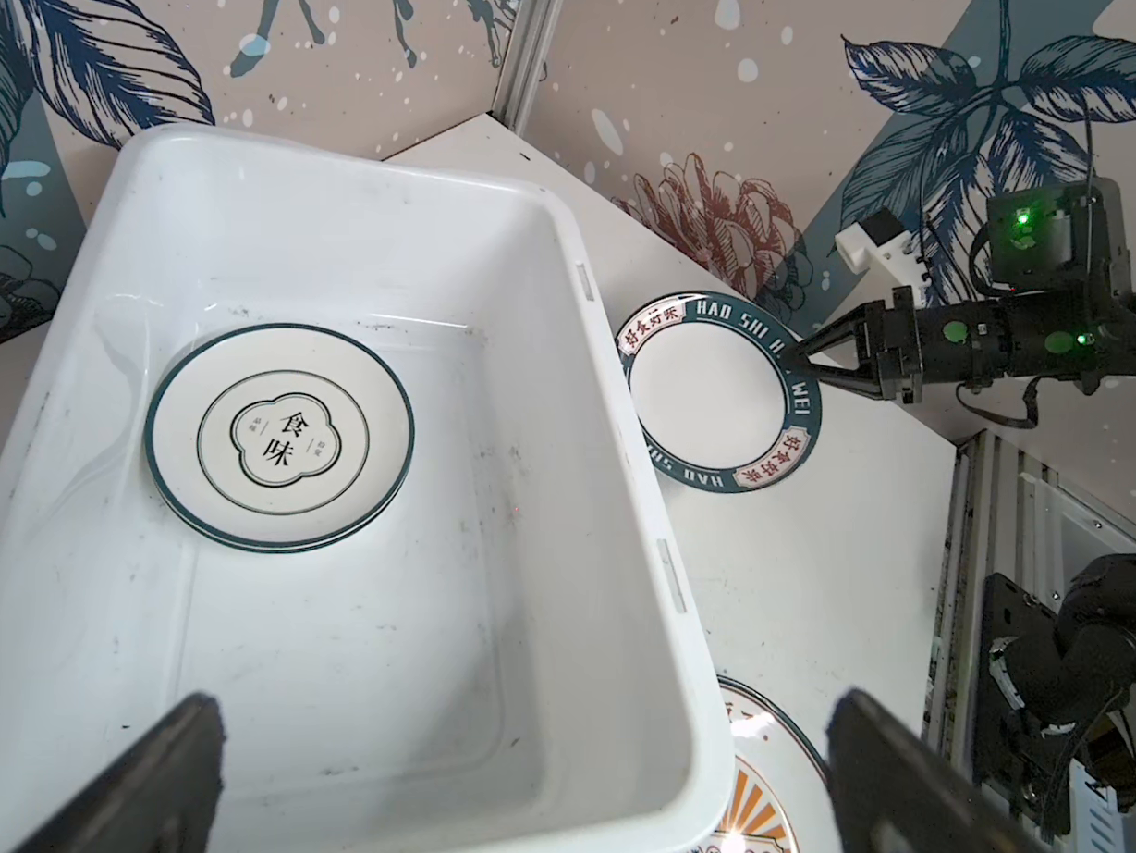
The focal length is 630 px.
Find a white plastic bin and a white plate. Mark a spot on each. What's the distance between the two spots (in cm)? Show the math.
White plastic bin: at (456, 673), depth ~ 40.7 cm
White plate: at (277, 424), depth ~ 46.5 cm
Gap across the image ~ 20.2 cm
Depth gap = 46.5 - 40.7 = 5.8 cm
Total distance = sqrt(gap across the image**2 + depth gap**2) = sqrt(20.2**2 + 5.8**2) = 21.0 cm
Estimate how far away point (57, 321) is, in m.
0.31
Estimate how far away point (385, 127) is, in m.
0.72
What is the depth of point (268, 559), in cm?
41.4
